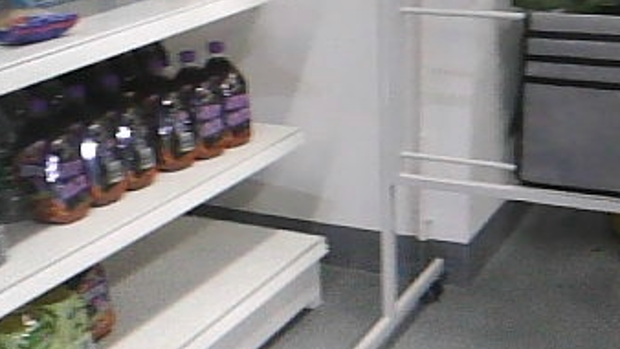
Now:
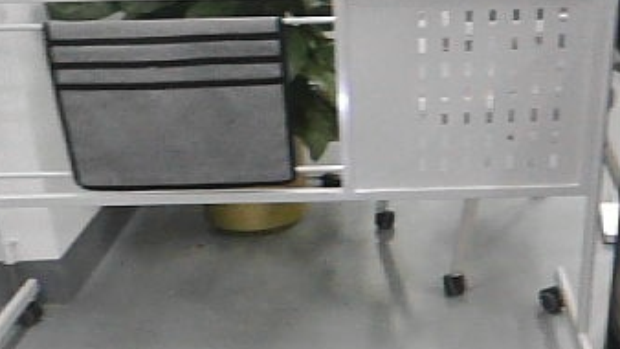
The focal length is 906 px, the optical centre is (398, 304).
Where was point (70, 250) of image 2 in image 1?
[478, 236]
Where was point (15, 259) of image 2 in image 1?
[427, 237]
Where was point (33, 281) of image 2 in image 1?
[440, 261]
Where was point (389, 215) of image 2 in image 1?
out of view
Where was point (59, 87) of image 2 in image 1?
[525, 78]
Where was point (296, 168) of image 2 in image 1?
out of view
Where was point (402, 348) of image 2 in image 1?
out of view
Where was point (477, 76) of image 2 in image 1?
out of view
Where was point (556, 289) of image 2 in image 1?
out of view
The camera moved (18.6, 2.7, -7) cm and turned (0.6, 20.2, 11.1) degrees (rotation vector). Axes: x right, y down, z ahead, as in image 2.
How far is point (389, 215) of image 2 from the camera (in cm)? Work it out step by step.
In image 1: out of view, so can't triangulate
Depth by eye: about 261.1 cm
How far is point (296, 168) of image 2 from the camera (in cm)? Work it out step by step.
In image 1: out of view, so can't triangulate
Depth by eye: about 168.8 cm
